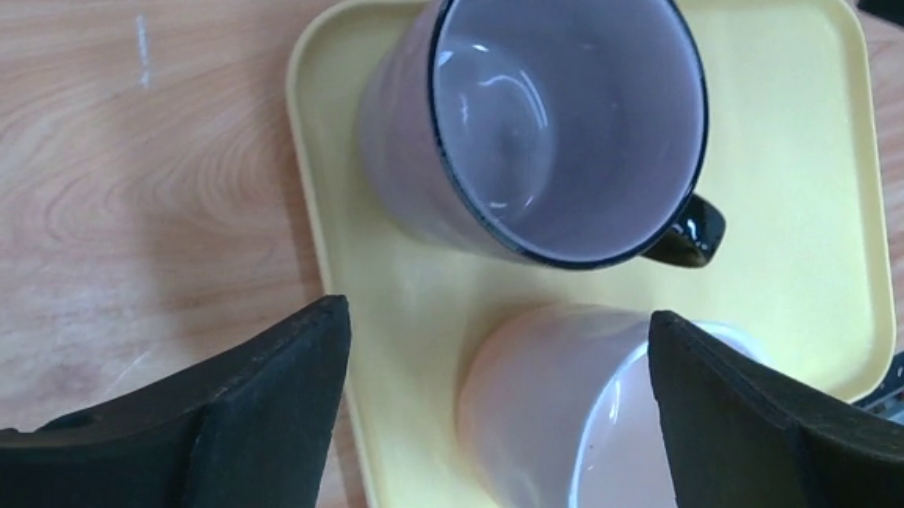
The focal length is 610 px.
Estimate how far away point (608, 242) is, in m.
0.175
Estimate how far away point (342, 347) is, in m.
0.144
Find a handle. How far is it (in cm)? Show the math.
Pixel: (694, 237)
Edge pixels: (671, 264), (716, 209)
Apparent span = √((716 - 671)² + (264 - 209)²) = 71 px
Real span ≈ 2.4 cm
Depth = focal length · real span / apparent span = 610 · 2.4 / 71 = 20.6 cm
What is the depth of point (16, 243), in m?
0.177
